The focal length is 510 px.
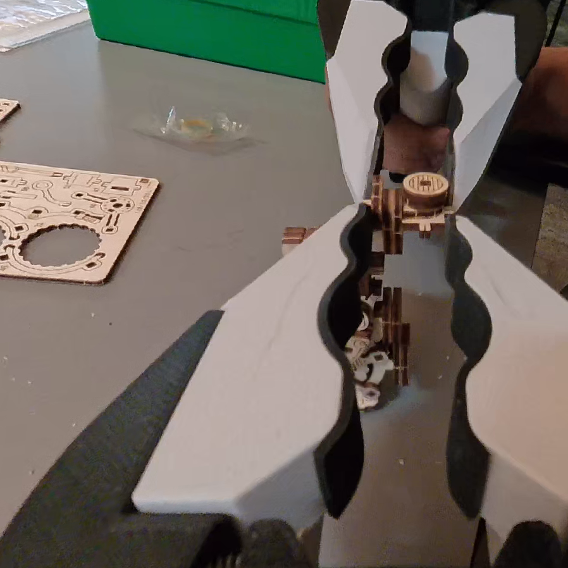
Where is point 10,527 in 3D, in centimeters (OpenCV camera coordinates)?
(-3.0, 2.9, 7.2)

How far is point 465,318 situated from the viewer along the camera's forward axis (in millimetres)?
99

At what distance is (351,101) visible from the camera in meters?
0.172

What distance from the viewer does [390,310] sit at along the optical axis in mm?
174

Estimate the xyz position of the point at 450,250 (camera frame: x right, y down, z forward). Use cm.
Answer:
(4.2, -0.8, 11.9)

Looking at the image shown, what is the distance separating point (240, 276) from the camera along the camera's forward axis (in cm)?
27.5

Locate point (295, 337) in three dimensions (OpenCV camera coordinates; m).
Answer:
(0.004, 0.009, 0.091)

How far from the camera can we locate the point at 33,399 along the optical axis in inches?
8.83

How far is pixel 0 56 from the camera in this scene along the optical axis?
44.7 cm

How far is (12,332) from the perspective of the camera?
0.814 feet

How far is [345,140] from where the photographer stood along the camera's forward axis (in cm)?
17.1

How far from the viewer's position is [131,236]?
0.295 metres
